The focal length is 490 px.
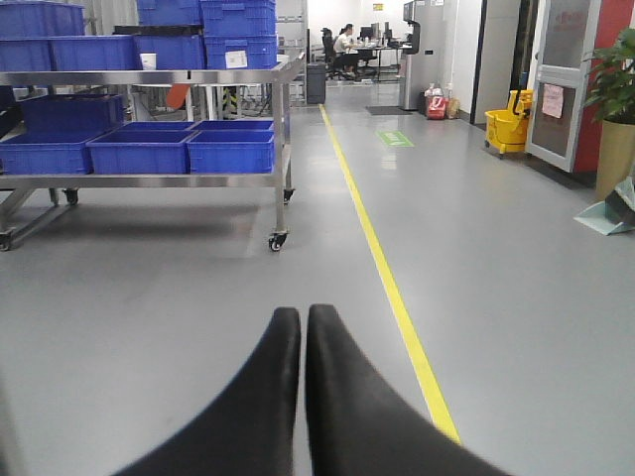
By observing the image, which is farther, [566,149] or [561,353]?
[566,149]

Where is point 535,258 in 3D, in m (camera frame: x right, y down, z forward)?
(1.074, 0.195, 2.349)

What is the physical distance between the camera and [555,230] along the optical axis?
2658 millimetres

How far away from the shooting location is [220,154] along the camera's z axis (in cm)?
232.6

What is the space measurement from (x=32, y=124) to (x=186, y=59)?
3.016 feet

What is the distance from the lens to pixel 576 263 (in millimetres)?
2291

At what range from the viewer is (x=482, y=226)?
2.72 metres

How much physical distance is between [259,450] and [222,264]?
7.429 ft

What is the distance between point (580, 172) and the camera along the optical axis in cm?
332.1

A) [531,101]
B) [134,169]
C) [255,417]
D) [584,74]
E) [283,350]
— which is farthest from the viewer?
[531,101]

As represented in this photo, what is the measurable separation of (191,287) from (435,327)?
39.50 inches

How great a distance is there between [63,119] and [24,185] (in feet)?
1.46

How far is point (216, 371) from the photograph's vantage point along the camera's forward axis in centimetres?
156.9

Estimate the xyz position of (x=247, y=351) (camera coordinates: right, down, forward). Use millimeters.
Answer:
(-209, 457, 1667)

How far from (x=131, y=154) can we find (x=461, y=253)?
1.66 m

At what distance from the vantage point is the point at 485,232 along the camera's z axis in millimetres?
2631

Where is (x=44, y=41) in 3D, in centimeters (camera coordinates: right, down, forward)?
(-120.6, -80.3, 223.8)

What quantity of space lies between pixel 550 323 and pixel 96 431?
5.108 ft

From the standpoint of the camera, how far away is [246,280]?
7.007 feet

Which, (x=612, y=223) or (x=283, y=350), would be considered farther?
(x=612, y=223)

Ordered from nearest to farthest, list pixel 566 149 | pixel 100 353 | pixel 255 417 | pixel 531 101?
pixel 255 417, pixel 100 353, pixel 566 149, pixel 531 101

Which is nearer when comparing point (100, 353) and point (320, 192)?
point (100, 353)

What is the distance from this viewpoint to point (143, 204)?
3025 millimetres
